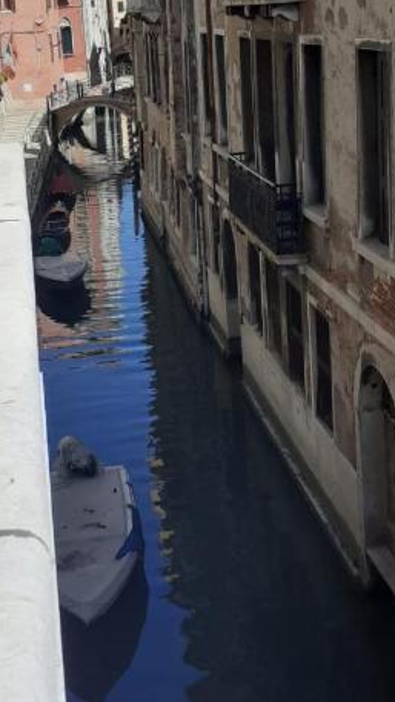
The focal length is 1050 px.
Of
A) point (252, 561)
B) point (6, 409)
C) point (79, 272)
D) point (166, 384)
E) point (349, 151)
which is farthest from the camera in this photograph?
point (79, 272)

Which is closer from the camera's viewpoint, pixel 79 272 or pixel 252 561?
pixel 252 561

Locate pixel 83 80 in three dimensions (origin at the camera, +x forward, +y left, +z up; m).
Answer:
(55.03, 6.09, 14.46)

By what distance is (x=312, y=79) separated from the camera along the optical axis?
1171cm

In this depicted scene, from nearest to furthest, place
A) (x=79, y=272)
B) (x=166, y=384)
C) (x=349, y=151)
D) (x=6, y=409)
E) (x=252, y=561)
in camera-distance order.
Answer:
(x=6, y=409)
(x=349, y=151)
(x=252, y=561)
(x=166, y=384)
(x=79, y=272)

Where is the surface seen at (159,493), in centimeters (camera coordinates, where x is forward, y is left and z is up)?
(1506, 54, -197)

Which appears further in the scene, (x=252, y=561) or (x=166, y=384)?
(x=166, y=384)

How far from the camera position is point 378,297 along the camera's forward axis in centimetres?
987

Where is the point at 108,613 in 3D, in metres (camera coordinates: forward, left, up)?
(11.69, 0.96, -2.79)

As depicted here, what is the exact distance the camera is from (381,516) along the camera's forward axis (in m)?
10.9

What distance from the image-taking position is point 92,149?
171 ft

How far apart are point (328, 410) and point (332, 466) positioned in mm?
687

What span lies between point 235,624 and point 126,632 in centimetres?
118

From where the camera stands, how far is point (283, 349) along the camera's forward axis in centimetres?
1457

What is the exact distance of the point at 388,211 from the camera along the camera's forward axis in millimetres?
9629

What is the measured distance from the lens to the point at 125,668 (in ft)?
37.1

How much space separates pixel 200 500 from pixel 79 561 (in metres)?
2.86

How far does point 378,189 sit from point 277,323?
5183 millimetres

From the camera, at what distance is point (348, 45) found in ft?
32.4

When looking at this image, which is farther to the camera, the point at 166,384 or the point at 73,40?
the point at 73,40

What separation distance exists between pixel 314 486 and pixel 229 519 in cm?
135

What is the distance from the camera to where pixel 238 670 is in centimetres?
1099

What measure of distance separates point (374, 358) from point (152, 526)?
497 cm
